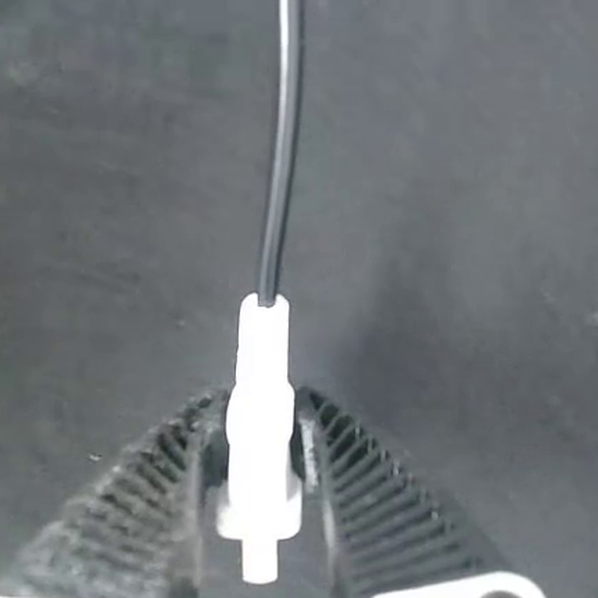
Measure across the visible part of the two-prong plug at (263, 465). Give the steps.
Actual size ≈ 5.6 cm
Edges: (254, 583), (276, 296)
Size in the image = √((276 − 254)² + (583 − 296)²) = 288 px
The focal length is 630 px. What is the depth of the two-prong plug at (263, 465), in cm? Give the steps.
Depth = focal length × actual size ÷ size in the image = 630 × 5.6 ÷ 288 = 12.2 cm
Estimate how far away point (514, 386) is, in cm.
15.8
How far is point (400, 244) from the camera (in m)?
0.153
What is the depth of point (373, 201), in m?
0.152
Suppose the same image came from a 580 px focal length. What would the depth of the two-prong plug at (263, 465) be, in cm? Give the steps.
Depth = focal length × actual size ÷ size in the image = 580 × 5.6 ÷ 288 = 11.3 cm
